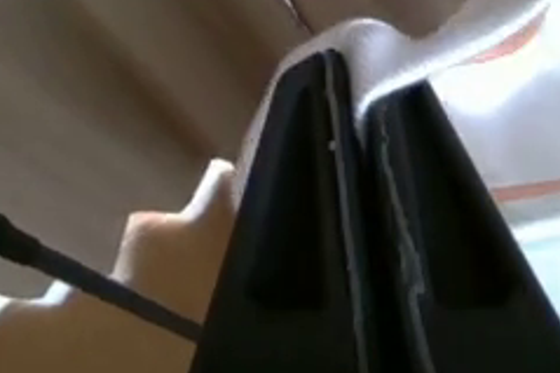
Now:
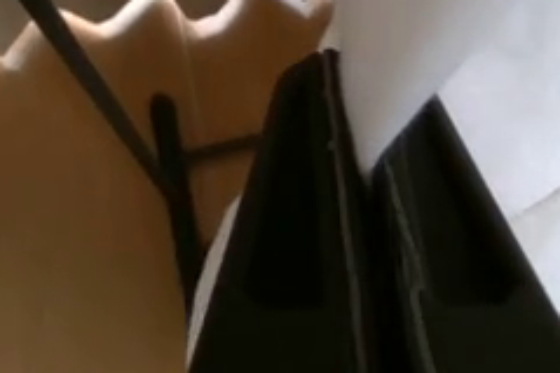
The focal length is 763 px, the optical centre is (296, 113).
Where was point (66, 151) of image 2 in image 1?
[185, 343]
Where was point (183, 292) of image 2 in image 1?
out of view
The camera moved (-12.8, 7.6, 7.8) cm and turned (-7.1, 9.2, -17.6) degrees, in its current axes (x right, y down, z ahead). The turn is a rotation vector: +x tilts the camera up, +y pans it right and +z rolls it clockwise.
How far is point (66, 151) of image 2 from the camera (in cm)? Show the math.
Match in image 1: (185, 343)
Lens distortion: small
With the camera's turn undone = (185, 343) rotated by (7.1, -9.2, 17.6) degrees = (10, 189)
Parallax in x = 10 - 66 = -56 px
Pixels from centre = 10 - 296 = -286 px
Depth = (focal length × move right - pixels from centre × move ahead) / parallax = (763 × (-12.8) - (-286) × 7.8) / (-56) = (-9766.4 - (-2230.8)) / (-56) = -7535.6 / (-56) = 134.6 cm
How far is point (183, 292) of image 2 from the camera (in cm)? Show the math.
Match in image 1: out of view, so can't triangulate
Depth by eye ≈ 117.1 cm
